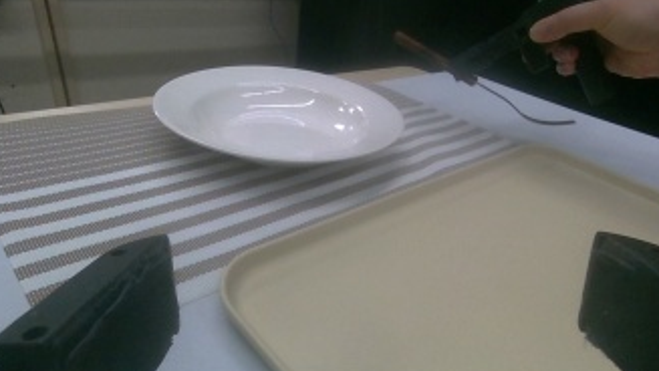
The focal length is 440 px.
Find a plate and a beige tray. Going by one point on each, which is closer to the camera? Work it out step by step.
Plate: at (267, 113), depth ≈ 42.8 cm
Beige tray: at (404, 309), depth ≈ 24.0 cm
Comparison: 24.0 < 42.8
Closer: beige tray
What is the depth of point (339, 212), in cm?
31.6
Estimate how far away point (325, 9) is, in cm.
145.3
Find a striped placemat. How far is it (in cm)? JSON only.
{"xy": [93, 180], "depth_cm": 30.6}
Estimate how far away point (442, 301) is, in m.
0.249
